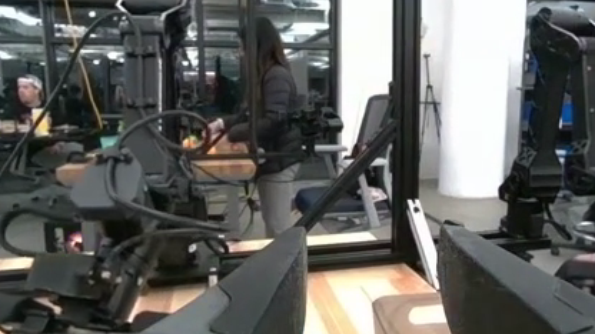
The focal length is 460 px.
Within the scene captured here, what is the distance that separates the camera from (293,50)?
4.717 metres

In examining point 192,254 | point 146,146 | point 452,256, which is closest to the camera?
point 452,256

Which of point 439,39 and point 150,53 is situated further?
point 439,39

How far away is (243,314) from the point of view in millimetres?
65

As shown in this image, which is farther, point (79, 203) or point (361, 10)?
point (361, 10)

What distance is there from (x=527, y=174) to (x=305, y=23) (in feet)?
13.836

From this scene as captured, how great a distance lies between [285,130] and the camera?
85.50 inches

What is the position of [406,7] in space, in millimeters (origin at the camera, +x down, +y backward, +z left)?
(-248, -708, -171)

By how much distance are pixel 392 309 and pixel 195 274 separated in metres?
0.349

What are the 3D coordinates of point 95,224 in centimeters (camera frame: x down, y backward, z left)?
(5.3, -43.6, 18.5)

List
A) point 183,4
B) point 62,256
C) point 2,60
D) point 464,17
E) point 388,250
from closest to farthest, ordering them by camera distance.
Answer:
point 62,256
point 183,4
point 388,250
point 2,60
point 464,17

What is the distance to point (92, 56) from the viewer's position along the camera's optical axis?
12.378 ft

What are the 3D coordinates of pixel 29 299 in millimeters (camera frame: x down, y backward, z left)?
(120, -433, 242)

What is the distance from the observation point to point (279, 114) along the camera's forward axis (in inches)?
84.58

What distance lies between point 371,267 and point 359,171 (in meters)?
0.159

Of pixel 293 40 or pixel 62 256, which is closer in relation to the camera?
pixel 62 256

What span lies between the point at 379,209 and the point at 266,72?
1014 millimetres

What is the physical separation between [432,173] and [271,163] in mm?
3098

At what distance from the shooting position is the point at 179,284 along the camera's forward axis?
0.693 metres

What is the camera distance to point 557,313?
0.202 feet

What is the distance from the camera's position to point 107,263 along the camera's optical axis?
0.409 metres

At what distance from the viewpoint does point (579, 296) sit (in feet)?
0.217

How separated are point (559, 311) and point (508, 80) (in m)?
4.794
